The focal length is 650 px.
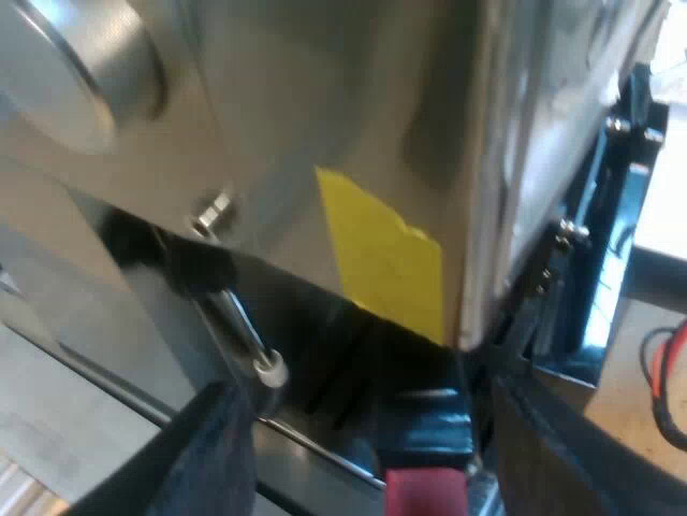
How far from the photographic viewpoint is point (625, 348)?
0.386 meters

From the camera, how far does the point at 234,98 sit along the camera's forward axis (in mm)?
118

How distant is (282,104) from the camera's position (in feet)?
0.363

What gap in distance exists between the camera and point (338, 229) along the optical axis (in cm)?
12.7

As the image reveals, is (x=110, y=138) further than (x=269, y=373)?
No

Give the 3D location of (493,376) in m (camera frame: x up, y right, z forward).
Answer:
(-0.050, 0.069, 0.319)

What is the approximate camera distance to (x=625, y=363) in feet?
1.248

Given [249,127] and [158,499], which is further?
[249,127]

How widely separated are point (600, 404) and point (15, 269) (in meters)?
0.308

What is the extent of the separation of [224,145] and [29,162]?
87mm

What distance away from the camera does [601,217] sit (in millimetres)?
206

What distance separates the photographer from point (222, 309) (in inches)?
9.77

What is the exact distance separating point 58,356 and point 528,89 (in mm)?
325

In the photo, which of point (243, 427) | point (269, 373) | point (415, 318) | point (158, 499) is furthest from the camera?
point (269, 373)

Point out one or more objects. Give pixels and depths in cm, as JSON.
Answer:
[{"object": "thin metal wand", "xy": [240, 327], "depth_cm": 26.3}, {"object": "espresso machine", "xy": [323, 118], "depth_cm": 10.7}, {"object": "round metal knob", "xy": [75, 63], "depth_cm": 11.1}]

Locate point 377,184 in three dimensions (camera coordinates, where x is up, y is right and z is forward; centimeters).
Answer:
(1.5, 0.4, 11.1)

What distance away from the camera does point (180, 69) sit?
120 millimetres

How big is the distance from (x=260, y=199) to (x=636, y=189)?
0.129 meters
